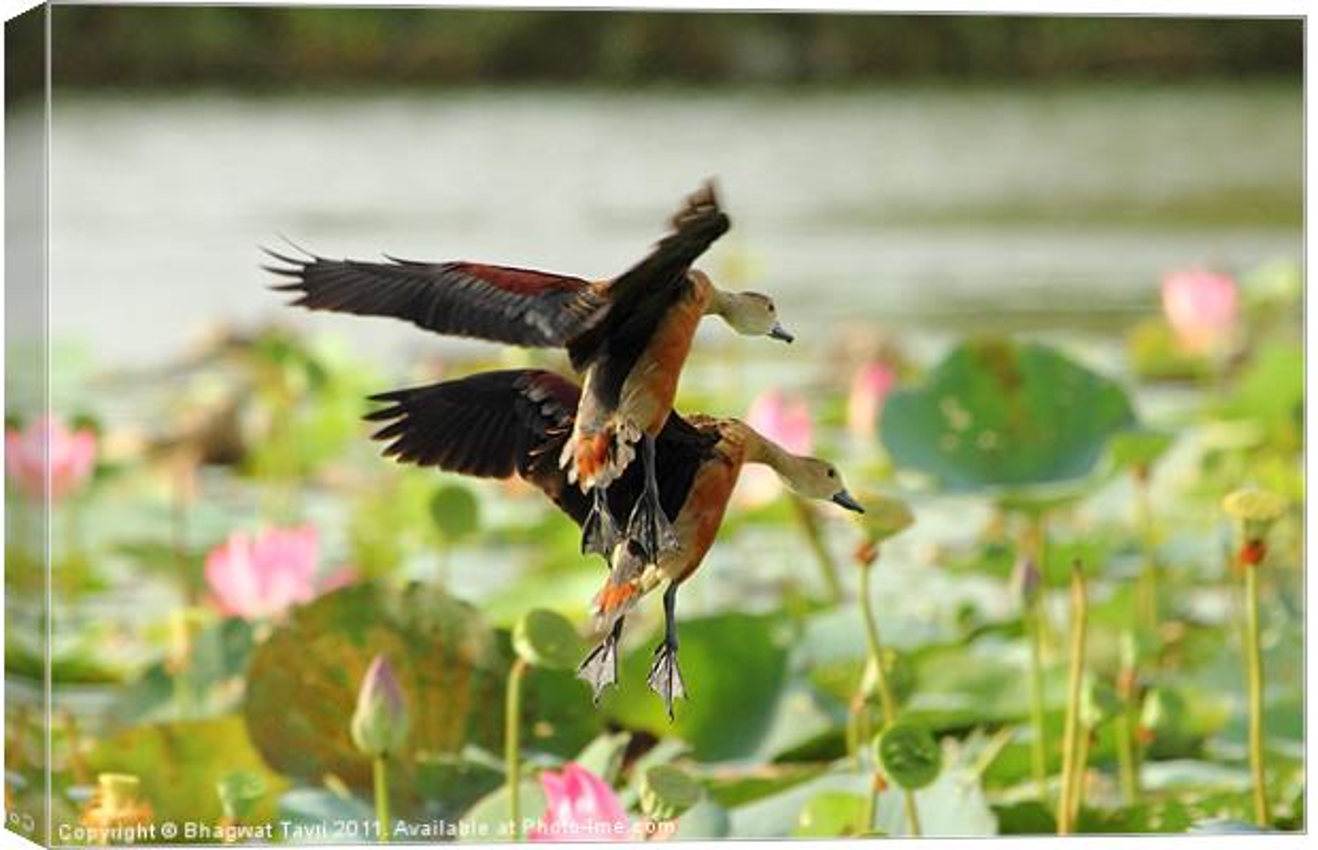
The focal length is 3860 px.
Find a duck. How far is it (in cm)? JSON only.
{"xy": [577, 321], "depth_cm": 307.8}
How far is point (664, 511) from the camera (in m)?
3.25
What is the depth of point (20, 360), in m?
4.13
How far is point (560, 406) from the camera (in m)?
3.39
